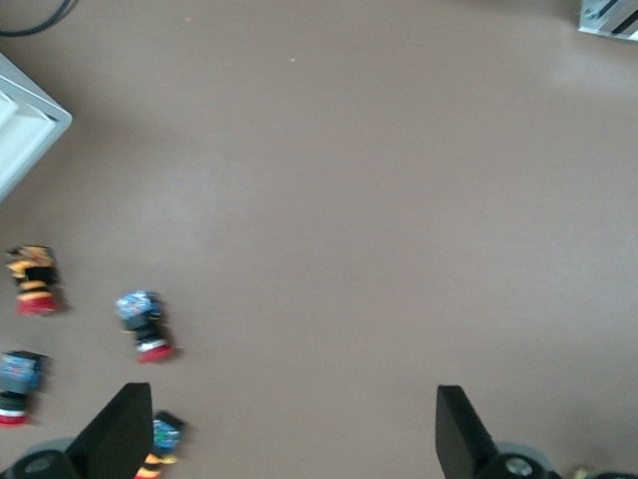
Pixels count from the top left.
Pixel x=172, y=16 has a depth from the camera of 58.6 centimeters.
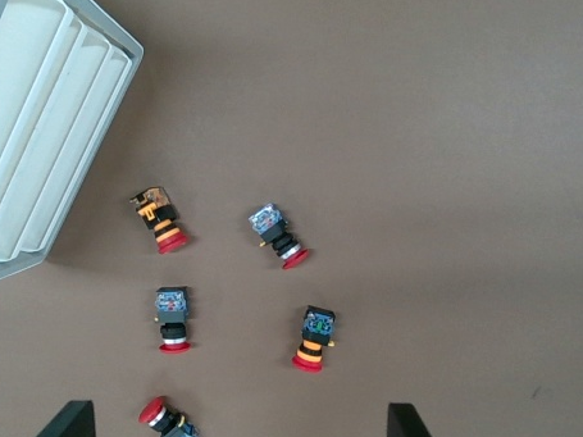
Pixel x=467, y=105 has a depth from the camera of 60.9 centimeters.
